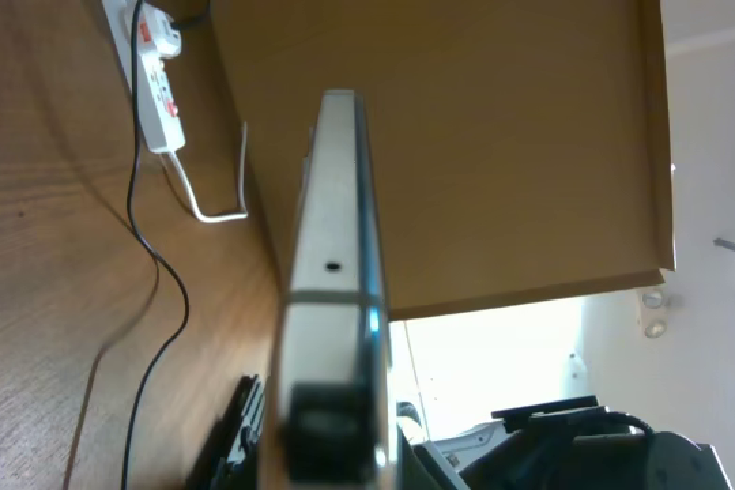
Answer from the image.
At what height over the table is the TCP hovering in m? I'd estimate 0.237 meters.
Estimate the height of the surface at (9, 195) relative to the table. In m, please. Its height is 0.000 meters.
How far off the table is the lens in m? The camera is at 0.256 meters.
